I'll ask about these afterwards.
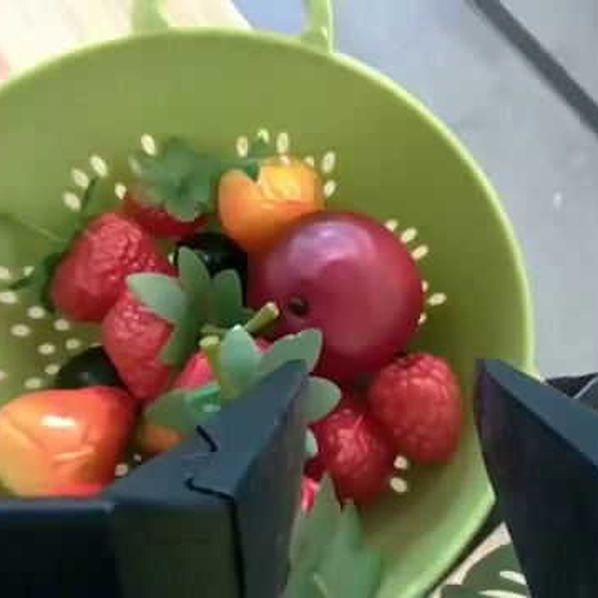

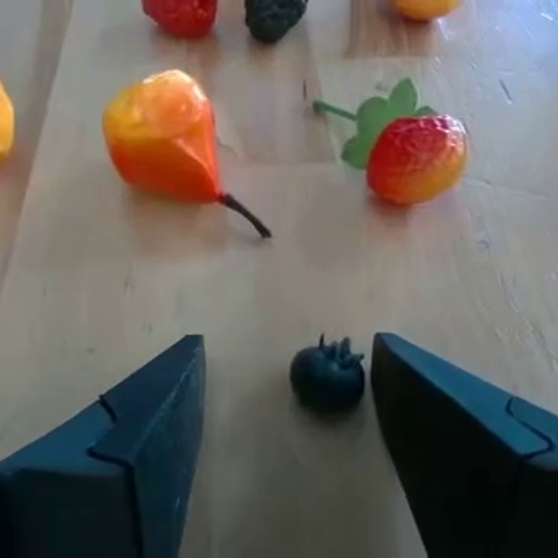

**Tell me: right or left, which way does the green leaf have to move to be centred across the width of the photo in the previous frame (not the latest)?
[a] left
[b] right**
[b] right

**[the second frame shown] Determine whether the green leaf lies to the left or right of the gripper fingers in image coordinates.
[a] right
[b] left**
[a] right

